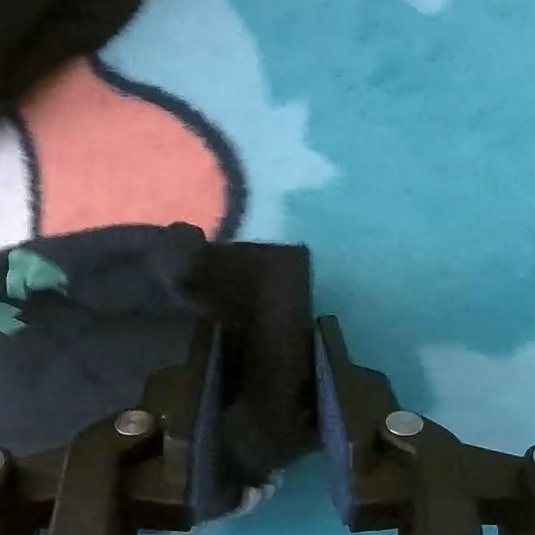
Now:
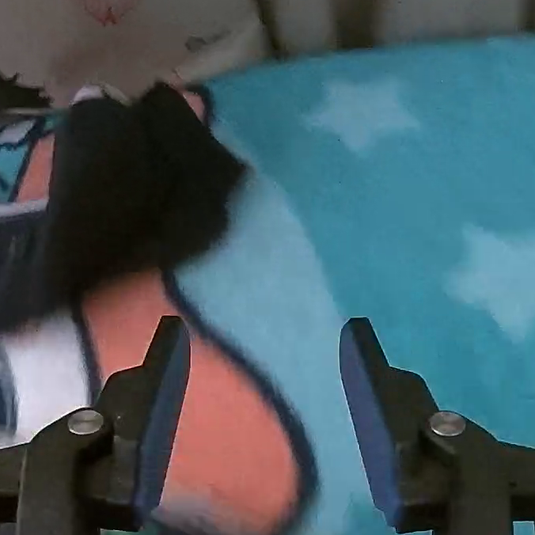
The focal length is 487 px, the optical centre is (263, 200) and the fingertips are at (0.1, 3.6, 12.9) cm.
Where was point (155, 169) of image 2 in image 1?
out of view
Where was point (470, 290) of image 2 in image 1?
out of view
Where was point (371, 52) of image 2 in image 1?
out of view
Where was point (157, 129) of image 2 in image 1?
out of view
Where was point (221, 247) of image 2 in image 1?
[138, 18]
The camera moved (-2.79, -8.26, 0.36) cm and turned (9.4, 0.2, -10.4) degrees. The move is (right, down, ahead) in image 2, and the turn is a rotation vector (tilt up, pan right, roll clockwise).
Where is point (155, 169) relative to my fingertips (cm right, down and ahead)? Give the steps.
Same point in image 1: out of view, so can't triangulate
Depth: about 21.3 cm
Right of the camera = (x - centre x) * depth / focal length = (155 - 263) * 21.3 / 487 = -4.7 cm
Down from the camera = (y - centre y) * depth / focal length = (169 - 200) * 21.3 / 487 = -1.4 cm
Offset = (right, down, depth) - fingertips = (-4.7, -1.4, 21.3) - (0.1, 3.6, 12.9) = (-4.8, -5.0, 8.4) cm
Between the fingers? no
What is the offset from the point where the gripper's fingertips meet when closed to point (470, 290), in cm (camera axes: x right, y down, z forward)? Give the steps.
Same point in image 1: out of view, so can't triangulate
Depth: about 18.1 cm
Right of the camera: about 8.3 cm
Down from the camera: about 3.6 cm
Offset = (right, down, depth) - fingertips = (8.3, 3.6, 18.1) - (0.1, 3.6, 12.9) = (8.2, 0.0, 5.2) cm
Between the fingers? no
